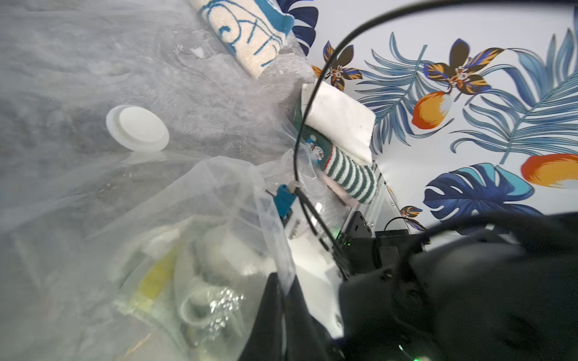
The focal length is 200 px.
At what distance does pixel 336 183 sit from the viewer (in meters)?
0.42

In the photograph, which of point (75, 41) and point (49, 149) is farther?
point (75, 41)

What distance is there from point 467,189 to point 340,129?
410 mm

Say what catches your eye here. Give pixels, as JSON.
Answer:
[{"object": "vacuum bag", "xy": [237, 187]}]

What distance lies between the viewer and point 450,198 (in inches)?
21.90

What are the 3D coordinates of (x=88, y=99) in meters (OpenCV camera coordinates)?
(-0.201, -0.070, 0.204)

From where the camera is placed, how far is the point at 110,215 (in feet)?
0.64

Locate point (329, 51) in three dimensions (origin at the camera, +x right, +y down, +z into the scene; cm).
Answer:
(12.0, -31.4, 55.5)

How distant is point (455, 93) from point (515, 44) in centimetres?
10.6

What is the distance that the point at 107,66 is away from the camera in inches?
8.77

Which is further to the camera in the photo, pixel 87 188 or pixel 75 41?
pixel 75 41

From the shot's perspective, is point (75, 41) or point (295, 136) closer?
point (75, 41)

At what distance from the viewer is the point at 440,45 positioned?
424mm

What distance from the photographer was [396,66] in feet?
1.59

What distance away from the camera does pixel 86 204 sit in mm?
185

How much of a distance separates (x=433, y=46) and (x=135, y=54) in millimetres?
545

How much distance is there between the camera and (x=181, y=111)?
26.4 cm

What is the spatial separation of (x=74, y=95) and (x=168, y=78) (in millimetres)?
96
